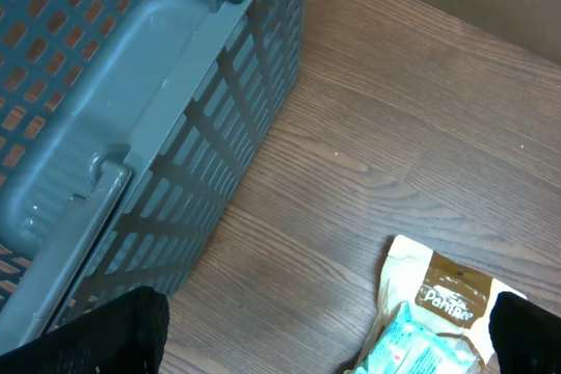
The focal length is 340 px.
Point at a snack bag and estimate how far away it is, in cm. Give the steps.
Location: (429, 338)
Opposite edges: (377, 304), (490, 357)
Apparent size = √((490 − 377)² + (357 − 304)²) = 125 px
Physical size ≈ 12.8 cm
Depth = focal length × physical size ÷ apparent size = 340 × 12.8 ÷ 125 = 34.8 cm
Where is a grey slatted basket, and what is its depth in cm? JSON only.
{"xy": [142, 84], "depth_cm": 42.0}
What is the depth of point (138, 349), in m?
0.086
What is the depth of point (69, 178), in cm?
39.4
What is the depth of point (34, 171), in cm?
39.0
